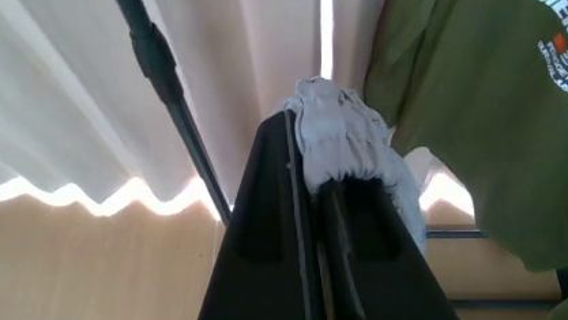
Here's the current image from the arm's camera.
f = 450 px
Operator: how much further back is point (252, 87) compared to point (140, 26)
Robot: 0.433 m
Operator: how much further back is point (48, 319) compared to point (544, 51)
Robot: 0.700 m
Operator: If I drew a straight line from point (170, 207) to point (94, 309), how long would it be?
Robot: 0.329 m
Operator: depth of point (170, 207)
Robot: 1.252 m
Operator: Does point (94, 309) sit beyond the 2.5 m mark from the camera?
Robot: no
